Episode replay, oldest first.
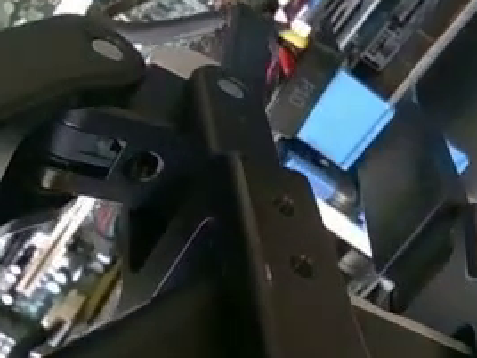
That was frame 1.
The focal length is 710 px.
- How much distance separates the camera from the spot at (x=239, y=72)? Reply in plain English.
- About 0.13 m from the camera.
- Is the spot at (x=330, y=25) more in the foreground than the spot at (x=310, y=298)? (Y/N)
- N
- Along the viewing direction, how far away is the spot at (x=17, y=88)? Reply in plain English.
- Depth: 0.09 m.
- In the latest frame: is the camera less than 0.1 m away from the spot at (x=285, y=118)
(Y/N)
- N
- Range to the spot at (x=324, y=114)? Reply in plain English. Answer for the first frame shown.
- Maybe 0.22 m.
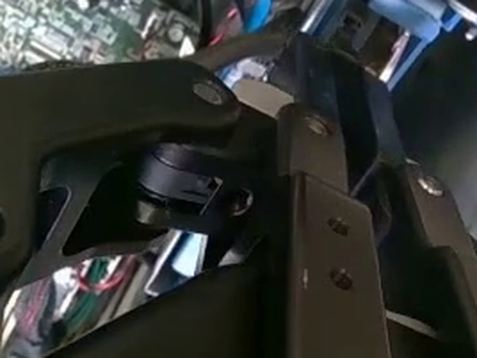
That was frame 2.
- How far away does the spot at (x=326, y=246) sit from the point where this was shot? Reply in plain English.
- It's roughly 0.09 m from the lens.
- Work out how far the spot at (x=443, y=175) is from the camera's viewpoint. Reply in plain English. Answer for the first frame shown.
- Roughly 0.14 m from the viewpoint.
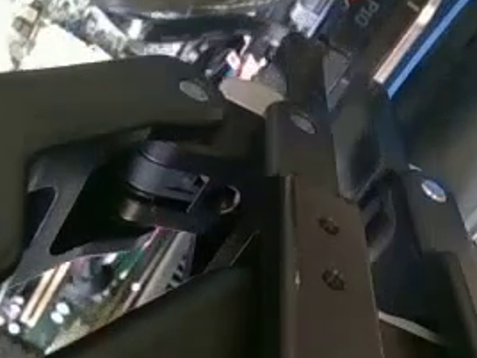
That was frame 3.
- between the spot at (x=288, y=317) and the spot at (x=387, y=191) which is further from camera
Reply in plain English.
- The spot at (x=387, y=191) is deeper.
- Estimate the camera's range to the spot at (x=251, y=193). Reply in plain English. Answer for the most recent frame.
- Looks like 0.11 m.
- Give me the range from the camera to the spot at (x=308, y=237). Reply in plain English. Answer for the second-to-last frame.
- 0.09 m.
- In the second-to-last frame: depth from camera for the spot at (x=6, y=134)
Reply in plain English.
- 0.09 m from the camera.
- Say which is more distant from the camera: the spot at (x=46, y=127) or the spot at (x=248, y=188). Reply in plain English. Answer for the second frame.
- The spot at (x=248, y=188) lies farther out.
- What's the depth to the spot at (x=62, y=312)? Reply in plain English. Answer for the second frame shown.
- About 0.31 m from the camera.
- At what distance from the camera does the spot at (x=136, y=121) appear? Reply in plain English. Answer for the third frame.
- Roughly 0.10 m from the viewpoint.
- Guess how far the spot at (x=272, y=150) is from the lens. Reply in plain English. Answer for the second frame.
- It's roughly 0.12 m from the lens.
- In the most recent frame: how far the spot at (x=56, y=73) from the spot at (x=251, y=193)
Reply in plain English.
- About 0.03 m.
